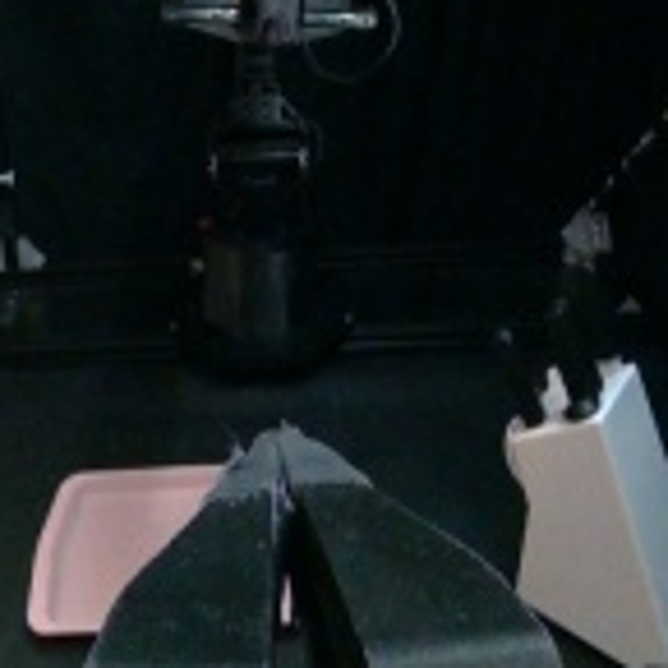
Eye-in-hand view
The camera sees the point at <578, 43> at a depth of 901 millimetres.
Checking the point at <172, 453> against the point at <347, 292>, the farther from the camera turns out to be the point at <347, 292>.
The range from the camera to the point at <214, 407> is 748 millimetres.
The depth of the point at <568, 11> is 891 millimetres.
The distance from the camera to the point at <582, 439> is 491 millimetres.
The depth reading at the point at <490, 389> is 800 millimetres.
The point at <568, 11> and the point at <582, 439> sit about 531 millimetres from each other.
